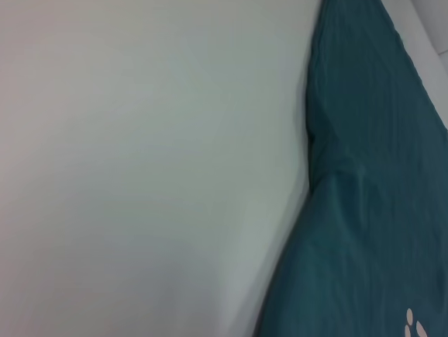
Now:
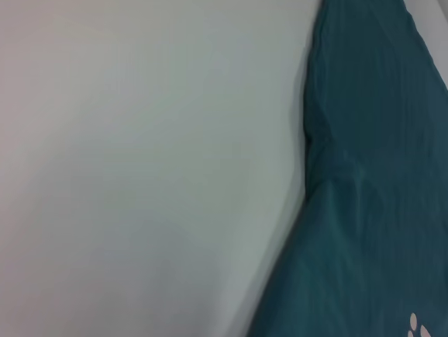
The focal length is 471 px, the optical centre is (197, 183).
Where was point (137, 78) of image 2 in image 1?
[163, 64]
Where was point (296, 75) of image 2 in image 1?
[299, 79]
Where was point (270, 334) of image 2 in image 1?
[283, 306]
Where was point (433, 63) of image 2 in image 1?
[420, 82]
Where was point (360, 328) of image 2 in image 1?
[363, 315]
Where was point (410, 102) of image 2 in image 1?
[400, 115]
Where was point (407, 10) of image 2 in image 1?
[395, 29]
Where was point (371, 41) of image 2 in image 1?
[364, 56]
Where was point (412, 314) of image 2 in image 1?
[408, 309]
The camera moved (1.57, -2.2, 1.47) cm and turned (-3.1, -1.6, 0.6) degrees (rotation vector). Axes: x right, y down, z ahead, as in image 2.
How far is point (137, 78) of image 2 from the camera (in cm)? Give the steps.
Match in image 1: (163, 64)
Lens distortion: small
Without the rotation = (163, 64) rotated by (3.1, 1.6, -0.6) degrees = (174, 37)
Disparity in y = 37 - 78 = -41 px
Pixels from centre = 37 - 183 = -146 px
Depth = (focal length * move down - pixels from centre * move ahead) / disparity = (471 * (-2.2) - (-146) * 1.47) / (-41) = (-1036.2 - (-214.62)) / (-41) = -821.58 / (-41) = 20.0 cm
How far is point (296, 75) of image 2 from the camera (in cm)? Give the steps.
Match in image 1: (299, 79)
Lens distortion: small
Without the rotation = (299, 79) rotated by (3.1, 1.6, -0.6) degrees = (313, 50)
Disparity in y = 50 - 75 = -25 px
Pixels from centre = 50 - 183 = -133 px
Depth = (focal length * move down - pixels from centre * move ahead) / disparity = (471 * (-2.2) - (-133) * 1.47) / (-25) = (-1036.2 - (-195.51)) / (-25) = -840.69 / (-25) = 33.6 cm
